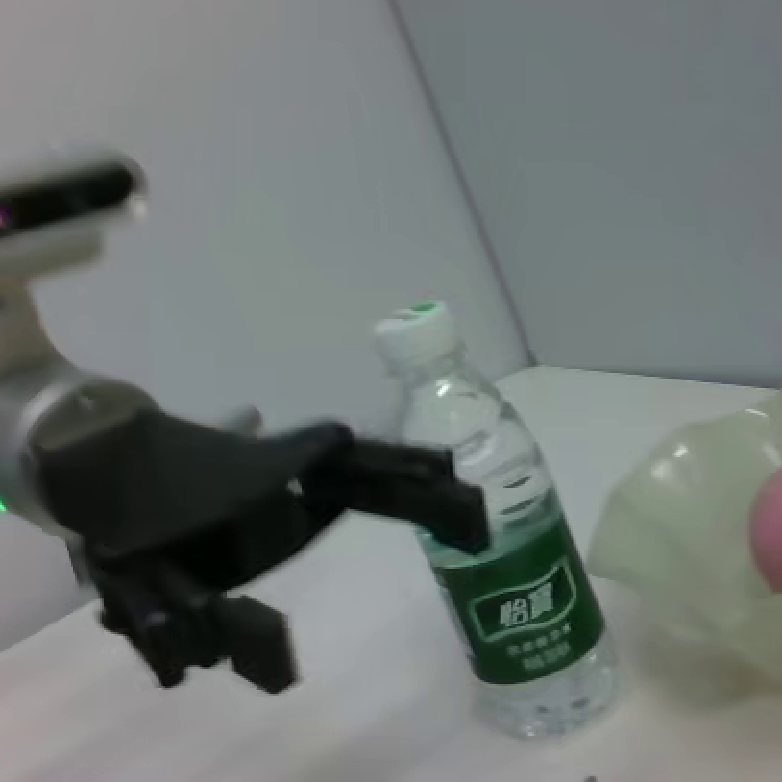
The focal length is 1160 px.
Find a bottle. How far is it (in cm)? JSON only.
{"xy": [502, 562], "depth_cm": 44.1}
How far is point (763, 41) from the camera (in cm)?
62.8
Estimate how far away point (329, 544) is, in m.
0.759
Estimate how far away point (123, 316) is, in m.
0.847
